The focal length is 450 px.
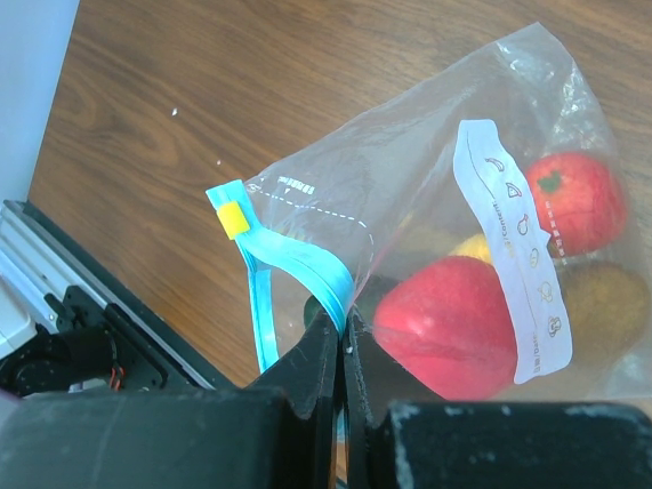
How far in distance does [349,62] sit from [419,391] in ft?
1.207

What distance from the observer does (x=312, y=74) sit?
1.363 feet

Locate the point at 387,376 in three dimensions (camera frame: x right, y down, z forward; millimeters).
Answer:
(12, 26, 86)

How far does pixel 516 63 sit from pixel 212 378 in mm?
412

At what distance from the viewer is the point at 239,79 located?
458mm

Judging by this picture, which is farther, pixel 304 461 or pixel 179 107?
pixel 179 107

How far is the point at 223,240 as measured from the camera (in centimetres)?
47.3

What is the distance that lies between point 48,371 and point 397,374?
0.479 metres

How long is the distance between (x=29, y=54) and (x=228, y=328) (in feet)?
1.474

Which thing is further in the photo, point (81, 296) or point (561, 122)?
point (81, 296)

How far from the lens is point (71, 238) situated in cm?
60.7

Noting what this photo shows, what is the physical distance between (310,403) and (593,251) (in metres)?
0.273

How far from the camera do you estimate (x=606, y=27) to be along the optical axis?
0.298 m

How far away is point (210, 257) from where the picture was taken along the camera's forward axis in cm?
48.3

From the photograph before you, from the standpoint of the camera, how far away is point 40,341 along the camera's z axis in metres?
0.448

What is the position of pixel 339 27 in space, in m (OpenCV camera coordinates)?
(0.012, -0.190, 0.400)

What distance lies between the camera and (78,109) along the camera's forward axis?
592mm

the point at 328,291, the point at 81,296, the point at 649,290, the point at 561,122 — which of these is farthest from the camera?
the point at 81,296

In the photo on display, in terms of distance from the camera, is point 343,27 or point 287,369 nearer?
point 287,369

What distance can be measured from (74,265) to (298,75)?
0.396 meters

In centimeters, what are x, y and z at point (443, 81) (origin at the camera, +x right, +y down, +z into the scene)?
(9.2, -12.7, 35.0)

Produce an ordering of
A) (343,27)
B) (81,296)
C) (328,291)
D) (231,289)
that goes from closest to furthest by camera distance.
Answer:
(328,291) < (343,27) < (231,289) < (81,296)

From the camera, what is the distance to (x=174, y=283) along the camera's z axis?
512 millimetres
